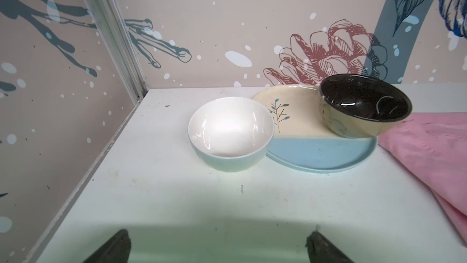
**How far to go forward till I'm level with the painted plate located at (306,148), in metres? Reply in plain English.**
The remaining forward travel before the fingers are even with the painted plate located at (306,148) is 0.180 metres.

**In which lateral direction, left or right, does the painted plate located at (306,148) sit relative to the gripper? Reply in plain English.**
The side of the gripper that the painted plate located at (306,148) is on is the right.

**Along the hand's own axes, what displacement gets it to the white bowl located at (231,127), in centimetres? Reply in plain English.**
Using the gripper's own axes, the move from the fingertips to the white bowl located at (231,127) is 1.8 centimetres right, 3.7 centimetres down and 21.5 centimetres forward.

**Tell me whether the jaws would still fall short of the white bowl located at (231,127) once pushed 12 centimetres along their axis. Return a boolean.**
True

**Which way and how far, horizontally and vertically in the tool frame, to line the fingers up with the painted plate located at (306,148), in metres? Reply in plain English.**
To center the painted plate located at (306,148) on the tool axis, the gripper moves 0.133 metres right and 0.053 metres down.

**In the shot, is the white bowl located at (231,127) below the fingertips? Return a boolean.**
False.

